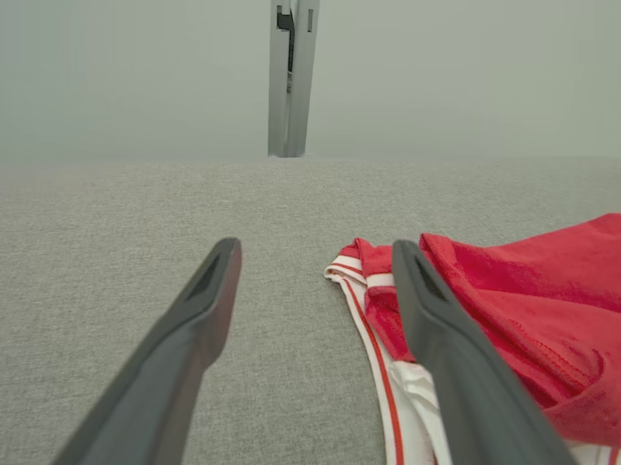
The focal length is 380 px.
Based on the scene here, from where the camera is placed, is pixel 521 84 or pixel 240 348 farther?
pixel 521 84

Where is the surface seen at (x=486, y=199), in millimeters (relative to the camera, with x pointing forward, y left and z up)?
(388, -180, 34)

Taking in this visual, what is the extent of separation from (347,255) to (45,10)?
0.617 meters

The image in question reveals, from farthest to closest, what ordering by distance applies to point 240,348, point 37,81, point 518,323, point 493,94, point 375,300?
point 493,94 > point 37,81 > point 375,300 > point 240,348 > point 518,323

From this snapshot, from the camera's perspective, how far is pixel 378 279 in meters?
0.244

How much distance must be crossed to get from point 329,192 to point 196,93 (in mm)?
421

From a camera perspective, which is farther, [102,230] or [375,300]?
[102,230]

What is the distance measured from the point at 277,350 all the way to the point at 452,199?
0.830 ft

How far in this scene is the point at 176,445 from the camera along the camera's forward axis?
0.067 m

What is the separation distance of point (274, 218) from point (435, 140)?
0.627 metres

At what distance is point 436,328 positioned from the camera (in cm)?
8.0

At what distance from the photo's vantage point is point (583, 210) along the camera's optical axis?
39.0 cm

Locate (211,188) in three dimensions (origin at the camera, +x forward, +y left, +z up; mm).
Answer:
(358, 94, 42)

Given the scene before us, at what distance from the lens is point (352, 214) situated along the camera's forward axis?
33.6 cm

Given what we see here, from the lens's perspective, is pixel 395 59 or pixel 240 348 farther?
pixel 395 59

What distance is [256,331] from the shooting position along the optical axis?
22.2cm

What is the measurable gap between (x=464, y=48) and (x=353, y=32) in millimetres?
230

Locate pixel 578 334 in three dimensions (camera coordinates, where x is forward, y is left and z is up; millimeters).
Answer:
(173, -123, -47)

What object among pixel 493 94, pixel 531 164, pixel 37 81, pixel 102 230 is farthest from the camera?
pixel 493 94

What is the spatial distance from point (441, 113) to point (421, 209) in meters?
0.531

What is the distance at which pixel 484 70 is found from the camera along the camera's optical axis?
76.6 centimetres

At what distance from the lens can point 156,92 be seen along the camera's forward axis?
64.8cm

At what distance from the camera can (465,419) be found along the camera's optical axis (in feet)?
0.213
